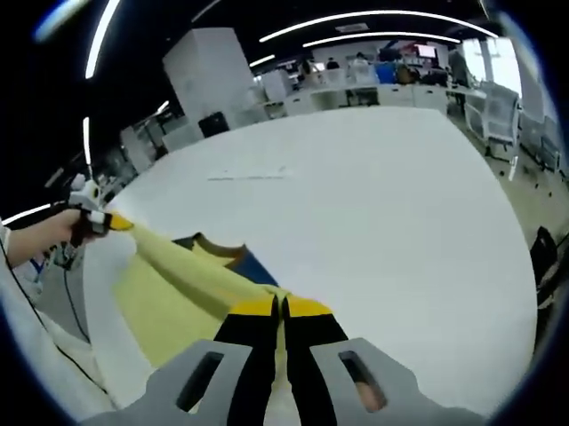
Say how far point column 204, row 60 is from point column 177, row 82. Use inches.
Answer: 25.3 in
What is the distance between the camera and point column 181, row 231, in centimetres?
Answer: 36.4 cm
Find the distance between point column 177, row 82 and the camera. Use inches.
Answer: 94.7 in
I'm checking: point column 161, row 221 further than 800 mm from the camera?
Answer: No
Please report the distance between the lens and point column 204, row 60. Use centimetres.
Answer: 221.1 cm
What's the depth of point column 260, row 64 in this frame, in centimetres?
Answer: 424.5 cm
